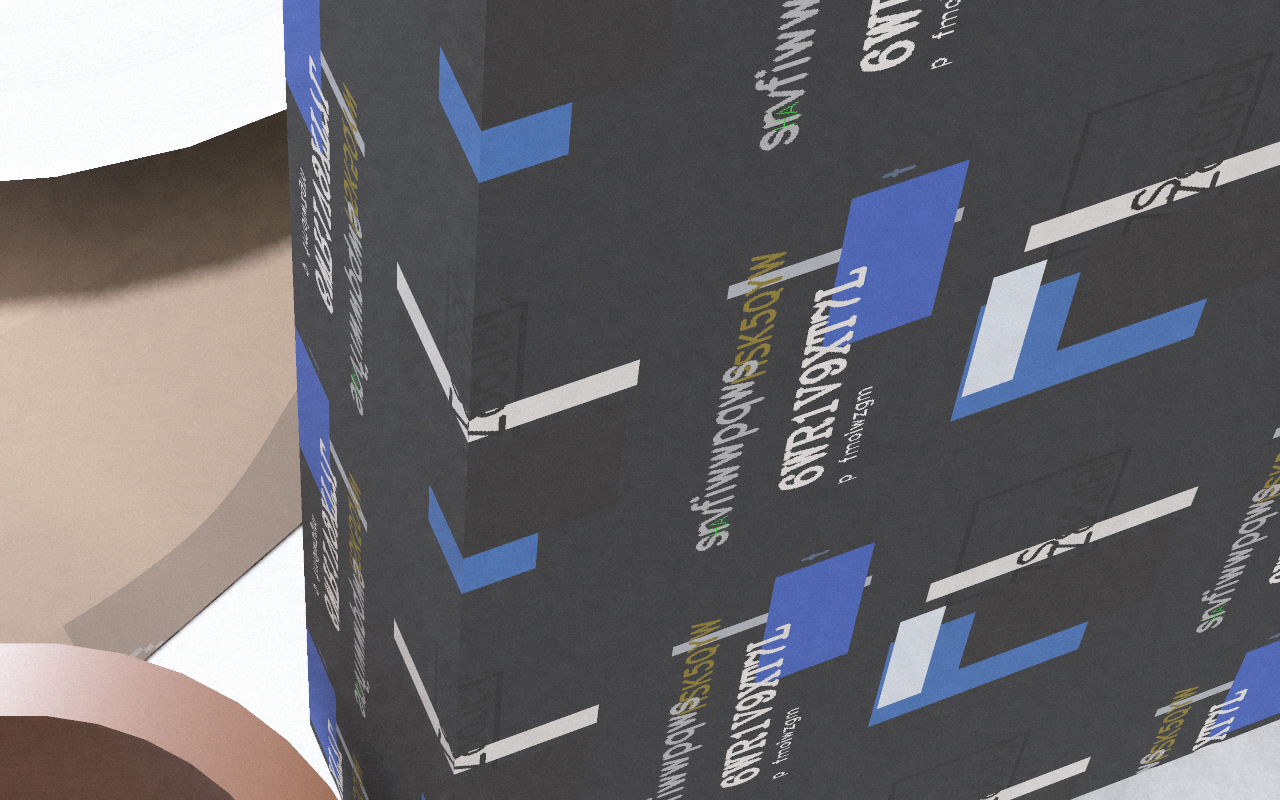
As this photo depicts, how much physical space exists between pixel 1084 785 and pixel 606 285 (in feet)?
0.669

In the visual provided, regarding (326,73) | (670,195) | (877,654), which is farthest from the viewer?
(877,654)

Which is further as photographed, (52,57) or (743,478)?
(52,57)

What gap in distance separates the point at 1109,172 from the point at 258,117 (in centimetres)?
21.5

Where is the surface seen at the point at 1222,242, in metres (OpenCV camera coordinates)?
(0.062, -0.017, 0.398)

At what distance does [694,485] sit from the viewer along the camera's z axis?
0.395m

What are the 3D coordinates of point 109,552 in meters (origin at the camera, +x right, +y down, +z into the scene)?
(-0.077, 0.022, 0.545)

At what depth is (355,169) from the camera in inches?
14.74

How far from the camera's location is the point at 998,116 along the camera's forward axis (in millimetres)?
354

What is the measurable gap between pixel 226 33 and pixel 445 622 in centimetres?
19.0

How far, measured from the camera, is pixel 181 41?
1.886ft

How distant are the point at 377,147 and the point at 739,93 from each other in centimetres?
4.6

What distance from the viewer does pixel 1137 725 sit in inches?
20.45

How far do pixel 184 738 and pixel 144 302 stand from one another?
0.350 ft

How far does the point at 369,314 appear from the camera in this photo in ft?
1.287

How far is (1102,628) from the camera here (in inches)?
18.96

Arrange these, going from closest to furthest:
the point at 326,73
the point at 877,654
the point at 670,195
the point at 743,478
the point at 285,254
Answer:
the point at 670,195, the point at 326,73, the point at 743,478, the point at 877,654, the point at 285,254

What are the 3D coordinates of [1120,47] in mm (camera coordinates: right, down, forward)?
(45, -33, 353)

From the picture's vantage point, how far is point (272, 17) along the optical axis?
577 mm

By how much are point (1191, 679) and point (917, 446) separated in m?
0.117

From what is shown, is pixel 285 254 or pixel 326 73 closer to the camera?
pixel 326 73

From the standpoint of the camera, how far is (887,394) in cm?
39.6

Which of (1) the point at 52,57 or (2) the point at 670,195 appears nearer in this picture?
(2) the point at 670,195
